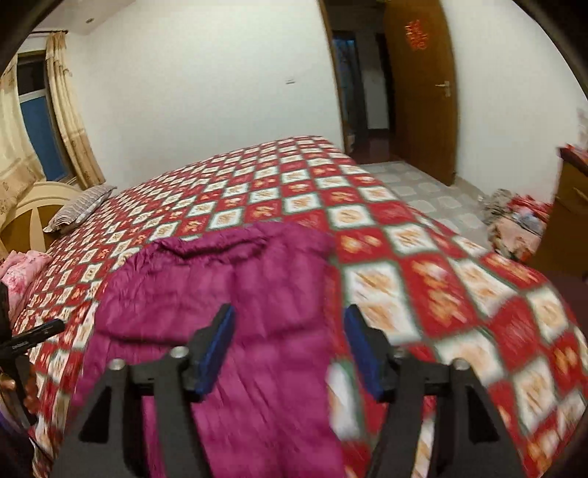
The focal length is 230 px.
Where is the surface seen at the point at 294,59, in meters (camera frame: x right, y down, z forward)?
(0.061, -1.732, 1.499)

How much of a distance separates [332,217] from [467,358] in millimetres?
351

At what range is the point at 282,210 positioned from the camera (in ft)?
1.660

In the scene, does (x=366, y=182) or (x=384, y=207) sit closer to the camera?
(x=384, y=207)

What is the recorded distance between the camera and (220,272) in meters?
0.342

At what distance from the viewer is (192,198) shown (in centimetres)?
70.7

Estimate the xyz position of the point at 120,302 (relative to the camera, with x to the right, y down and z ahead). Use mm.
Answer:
(-309, 94, 327)

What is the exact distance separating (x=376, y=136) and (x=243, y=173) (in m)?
3.289

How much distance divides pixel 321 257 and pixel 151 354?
0.283m

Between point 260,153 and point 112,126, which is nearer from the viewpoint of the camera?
point 260,153

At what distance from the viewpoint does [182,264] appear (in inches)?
15.27

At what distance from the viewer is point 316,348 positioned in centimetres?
22.8

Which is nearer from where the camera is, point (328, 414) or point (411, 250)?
point (328, 414)

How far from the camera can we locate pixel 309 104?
1.792m

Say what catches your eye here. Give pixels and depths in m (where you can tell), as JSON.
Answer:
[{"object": "floor", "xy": [450, 209], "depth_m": 1.339}, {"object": "bedspread", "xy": [441, 279], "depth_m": 0.270}, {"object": "garment", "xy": [220, 279], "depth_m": 0.327}, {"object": "pink cloth", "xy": [18, 268]}]

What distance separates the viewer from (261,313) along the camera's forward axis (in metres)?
0.260

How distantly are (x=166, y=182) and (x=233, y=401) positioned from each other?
44.14 inches

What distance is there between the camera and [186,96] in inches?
61.67
